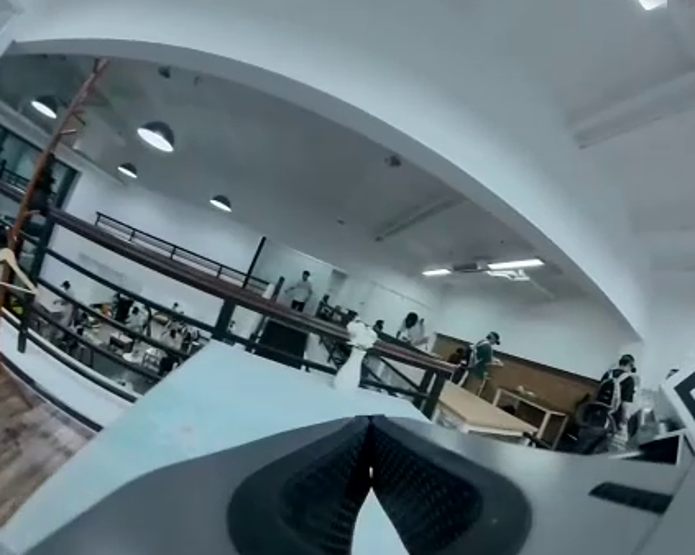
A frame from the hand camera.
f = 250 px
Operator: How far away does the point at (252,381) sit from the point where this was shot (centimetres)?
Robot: Maybe 79.7cm.
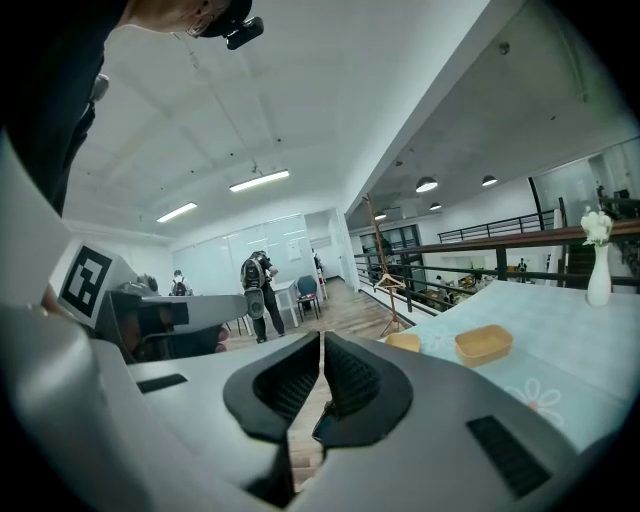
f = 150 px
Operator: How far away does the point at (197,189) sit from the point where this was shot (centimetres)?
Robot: Maybe 308.3cm.
